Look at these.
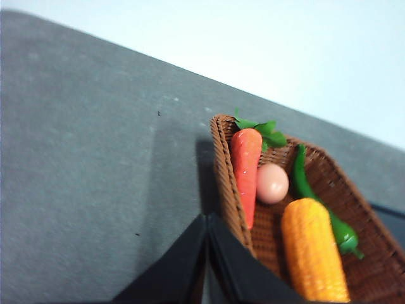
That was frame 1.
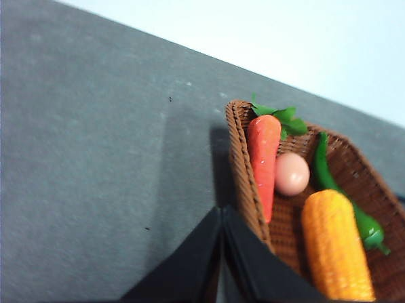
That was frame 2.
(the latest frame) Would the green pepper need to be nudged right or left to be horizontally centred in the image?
Left.
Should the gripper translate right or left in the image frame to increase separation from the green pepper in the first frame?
Left.
